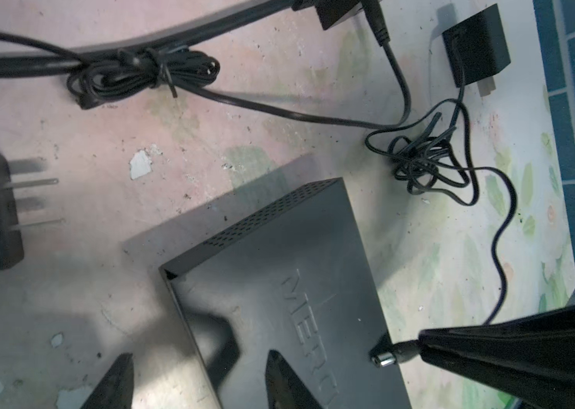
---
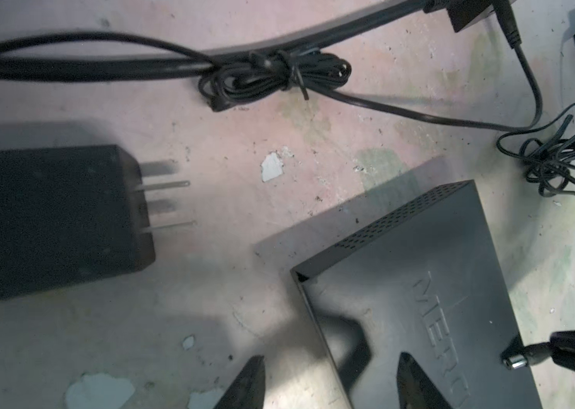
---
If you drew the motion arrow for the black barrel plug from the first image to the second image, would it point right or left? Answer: right
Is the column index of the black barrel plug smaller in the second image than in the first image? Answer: no
